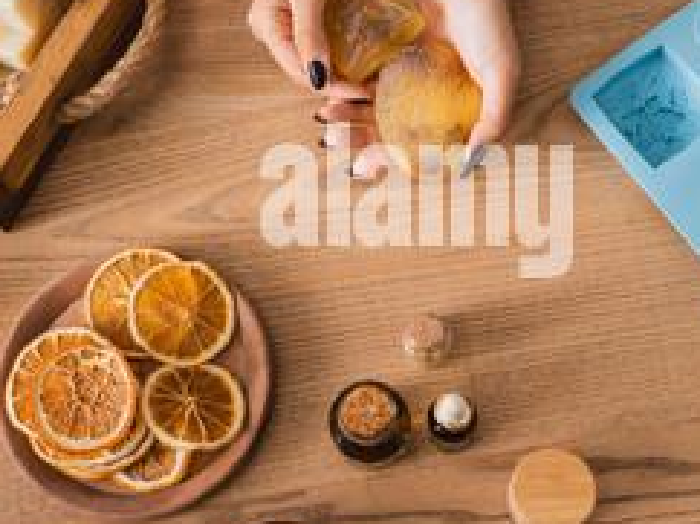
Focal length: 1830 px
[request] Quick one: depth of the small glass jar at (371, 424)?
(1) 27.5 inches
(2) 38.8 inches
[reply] (2) 38.8 inches
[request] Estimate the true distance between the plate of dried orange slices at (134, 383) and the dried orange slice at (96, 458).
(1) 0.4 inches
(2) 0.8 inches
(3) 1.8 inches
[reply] (3) 1.8 inches
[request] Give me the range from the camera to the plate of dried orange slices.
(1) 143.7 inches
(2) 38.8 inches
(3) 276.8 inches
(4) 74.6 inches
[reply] (2) 38.8 inches
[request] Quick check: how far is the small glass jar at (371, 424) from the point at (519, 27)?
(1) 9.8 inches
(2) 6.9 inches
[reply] (1) 9.8 inches
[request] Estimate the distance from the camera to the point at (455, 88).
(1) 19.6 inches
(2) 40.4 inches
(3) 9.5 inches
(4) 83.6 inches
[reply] (2) 40.4 inches
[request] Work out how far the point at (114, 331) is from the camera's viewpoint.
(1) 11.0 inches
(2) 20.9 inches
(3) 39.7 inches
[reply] (3) 39.7 inches
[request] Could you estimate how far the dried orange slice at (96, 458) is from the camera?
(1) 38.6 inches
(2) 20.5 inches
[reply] (1) 38.6 inches
